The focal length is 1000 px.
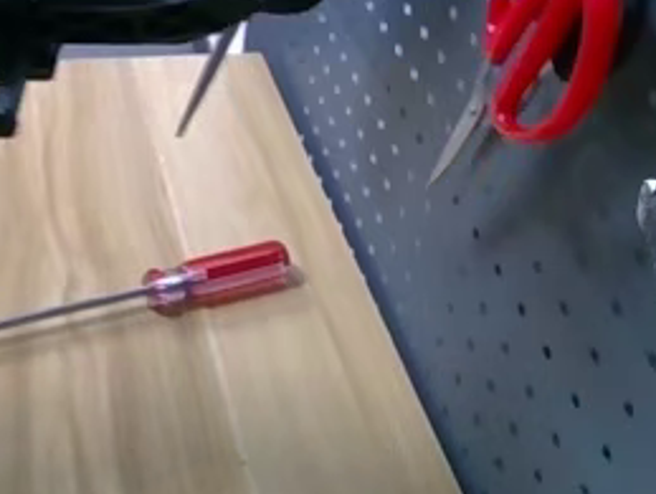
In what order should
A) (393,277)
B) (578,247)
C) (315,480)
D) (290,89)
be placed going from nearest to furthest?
(578,247)
(315,480)
(393,277)
(290,89)

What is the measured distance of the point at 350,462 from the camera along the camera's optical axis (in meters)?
0.483

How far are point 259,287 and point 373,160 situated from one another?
0.106 m

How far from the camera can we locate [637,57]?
1.104 feet

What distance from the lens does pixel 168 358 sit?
1.693 feet

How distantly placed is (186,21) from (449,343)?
237 mm

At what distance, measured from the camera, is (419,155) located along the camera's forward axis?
0.541m

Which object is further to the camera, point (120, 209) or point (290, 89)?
point (290, 89)

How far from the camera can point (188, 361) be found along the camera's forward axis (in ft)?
1.694

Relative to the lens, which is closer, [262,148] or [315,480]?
[315,480]

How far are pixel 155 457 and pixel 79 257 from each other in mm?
145

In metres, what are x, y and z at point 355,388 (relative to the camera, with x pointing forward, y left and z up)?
(0.517, -0.013, -0.071)

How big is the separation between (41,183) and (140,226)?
7.2cm

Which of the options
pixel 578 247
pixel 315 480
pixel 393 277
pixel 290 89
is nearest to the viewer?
pixel 578 247

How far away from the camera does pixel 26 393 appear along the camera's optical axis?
485mm

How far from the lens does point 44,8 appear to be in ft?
1.085

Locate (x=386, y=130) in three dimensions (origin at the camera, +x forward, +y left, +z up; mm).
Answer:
(581, -33, 68)

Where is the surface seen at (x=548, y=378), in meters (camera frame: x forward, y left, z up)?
(0.430, -0.090, -0.053)

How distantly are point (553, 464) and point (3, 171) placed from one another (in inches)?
14.48

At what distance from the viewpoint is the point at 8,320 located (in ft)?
1.673

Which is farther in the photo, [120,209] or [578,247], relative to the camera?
[120,209]

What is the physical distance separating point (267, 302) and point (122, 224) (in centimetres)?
10.4

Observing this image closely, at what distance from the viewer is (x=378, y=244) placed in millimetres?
591
